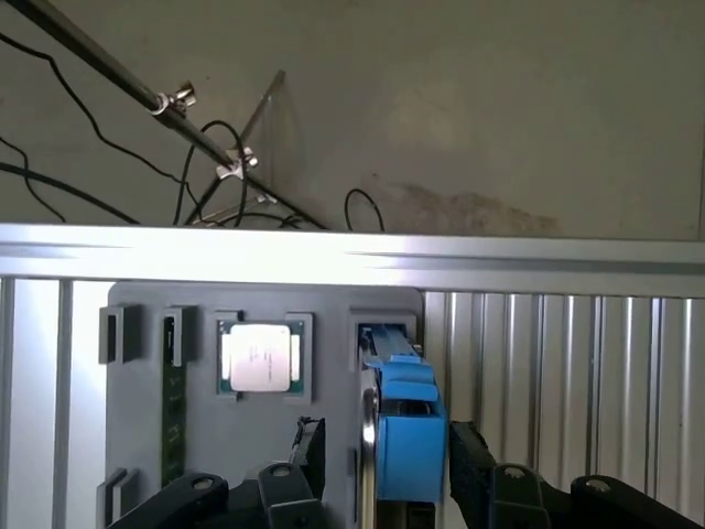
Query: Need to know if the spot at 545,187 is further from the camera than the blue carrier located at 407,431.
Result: yes
